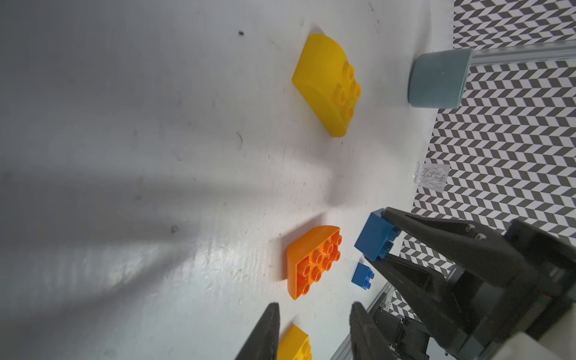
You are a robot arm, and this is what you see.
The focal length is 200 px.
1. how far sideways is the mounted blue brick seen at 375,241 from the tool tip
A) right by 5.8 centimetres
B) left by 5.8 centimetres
A) right by 5.8 centimetres
